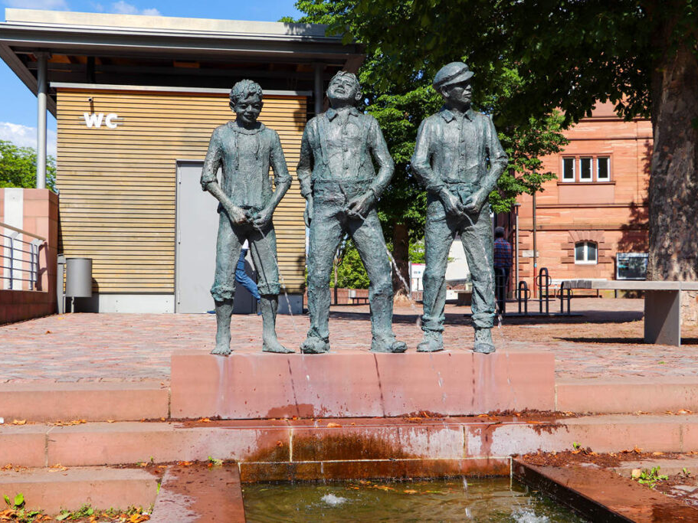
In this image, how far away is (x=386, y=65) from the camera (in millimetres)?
14374

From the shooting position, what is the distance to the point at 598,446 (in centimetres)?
549

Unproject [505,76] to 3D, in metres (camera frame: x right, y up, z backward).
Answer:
(5.40, 6.41, -26.24)

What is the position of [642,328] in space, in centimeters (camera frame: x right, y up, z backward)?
(512, -116, -1321)

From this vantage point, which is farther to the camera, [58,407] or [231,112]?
[231,112]

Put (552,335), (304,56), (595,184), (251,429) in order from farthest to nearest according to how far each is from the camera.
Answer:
1. (595,184)
2. (304,56)
3. (552,335)
4. (251,429)

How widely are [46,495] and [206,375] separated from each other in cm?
148

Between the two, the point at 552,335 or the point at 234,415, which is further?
the point at 552,335

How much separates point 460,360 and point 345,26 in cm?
1023

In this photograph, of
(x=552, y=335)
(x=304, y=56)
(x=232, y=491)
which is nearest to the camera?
(x=232, y=491)

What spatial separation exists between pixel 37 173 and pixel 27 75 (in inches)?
115

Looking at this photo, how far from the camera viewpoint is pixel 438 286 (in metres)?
6.24

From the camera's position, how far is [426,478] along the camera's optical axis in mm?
5286

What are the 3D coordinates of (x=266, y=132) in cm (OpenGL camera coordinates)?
(-69, 107, -633)

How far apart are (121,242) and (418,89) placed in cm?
1192

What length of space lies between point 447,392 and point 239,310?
12556 millimetres

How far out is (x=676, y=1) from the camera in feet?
39.0

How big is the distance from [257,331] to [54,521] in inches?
300

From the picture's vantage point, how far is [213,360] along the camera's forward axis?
5723 millimetres

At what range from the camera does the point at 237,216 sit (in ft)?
19.7

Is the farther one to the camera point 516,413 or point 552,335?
point 552,335

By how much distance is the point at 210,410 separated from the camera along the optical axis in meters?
5.71

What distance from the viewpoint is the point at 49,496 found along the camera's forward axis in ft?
14.9
